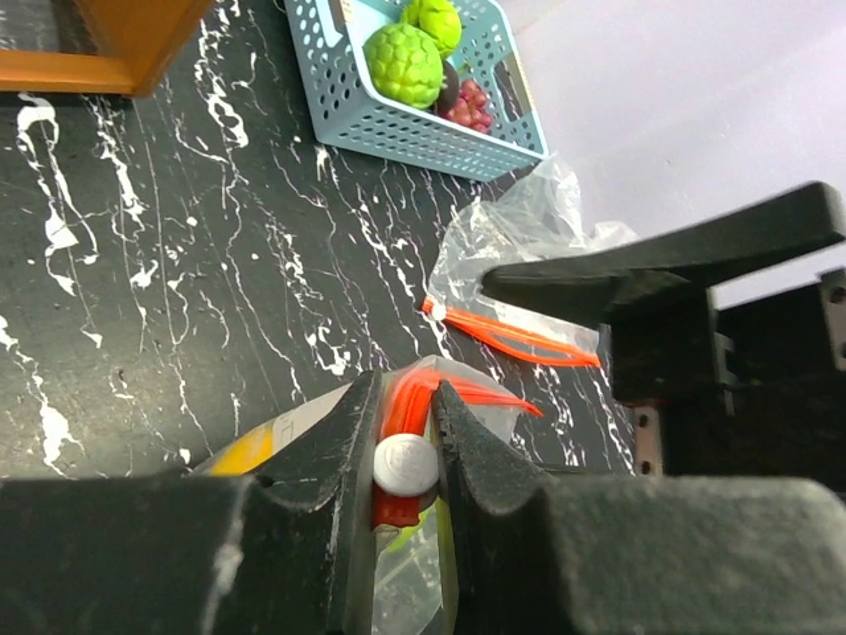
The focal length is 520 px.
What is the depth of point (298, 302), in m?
0.392
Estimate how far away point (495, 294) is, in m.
0.211
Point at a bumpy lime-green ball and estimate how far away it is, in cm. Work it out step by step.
Pixel: (403, 60)
Endpoints: (391, 97), (417, 29)
Apparent size = √((417 - 391)² + (97 - 29)²) = 73 px
Physical size ≈ 6.0 cm
Depth = focal length × physical size / apparent size = 520 × 6.0 / 73 = 42.7 cm
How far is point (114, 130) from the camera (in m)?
0.326
